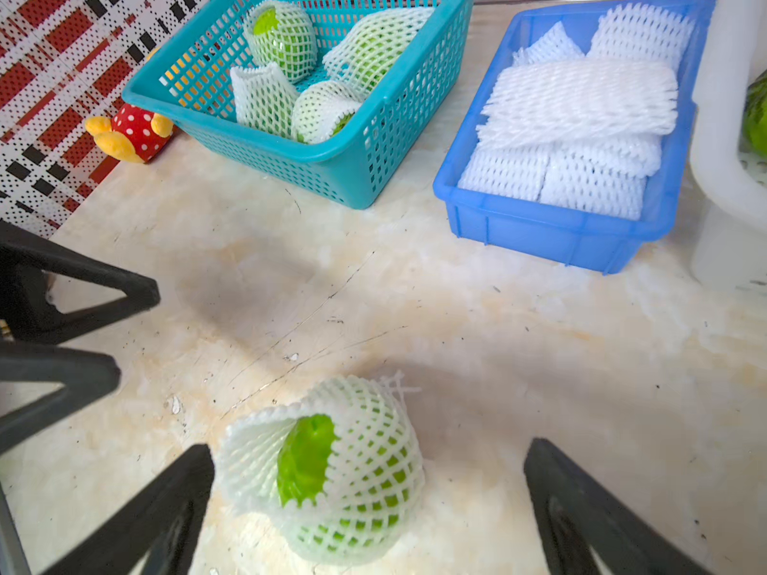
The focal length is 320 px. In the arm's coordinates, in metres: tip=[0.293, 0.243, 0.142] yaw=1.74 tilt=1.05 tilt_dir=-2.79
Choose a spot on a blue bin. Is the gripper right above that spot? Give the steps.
Blue bin: at (597, 242)
Spot straight below the gripper: (408, 478)
Offset right in the image: about 0.122 m
Offset up in the image: about 0.118 m
Image right, in the arm's axes = (cos(yaw), sin(yaw)) = (cos(1.74), sin(1.74)) = (-0.168, 0.986)
Image up, in the arm's axes = (-sin(yaw), cos(yaw)) = (-0.986, -0.168)
Move = offset right * image right + offset up * image up = 0.122 * (-0.168, 0.986) + 0.118 * (-0.986, -0.168) = (-0.137, 0.100) m
Goal = tip + move = (0.293, 0.243) + (-0.137, 0.100) = (0.156, 0.343) m
Distance to move = sqrt((-0.137)^2 + 0.100^2) = 0.170 m
Lined up (within 0.02 m)? 0.170 >= 0.02, so no
